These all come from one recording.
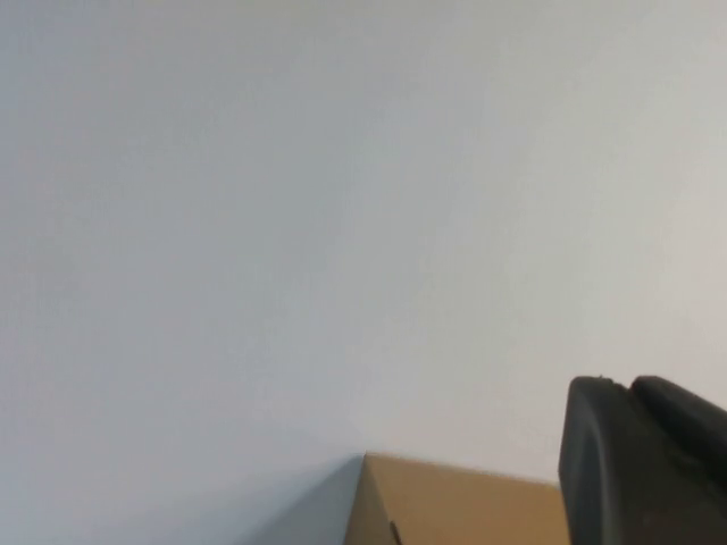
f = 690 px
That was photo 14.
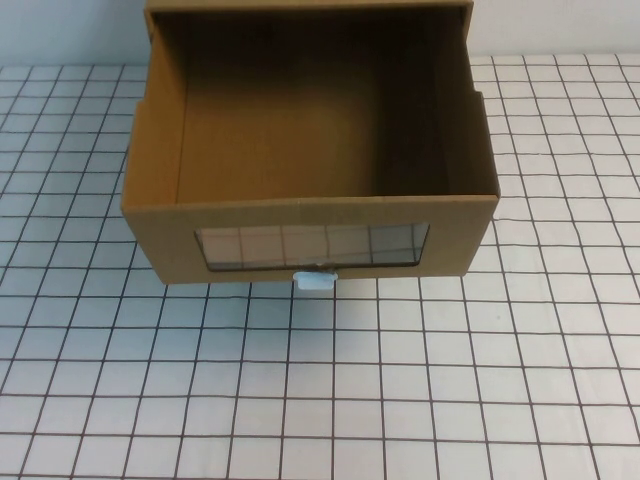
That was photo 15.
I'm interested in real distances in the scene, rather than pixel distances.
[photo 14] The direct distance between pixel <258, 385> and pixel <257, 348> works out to 25 millimeters.
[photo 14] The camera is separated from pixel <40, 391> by 414 millimeters.
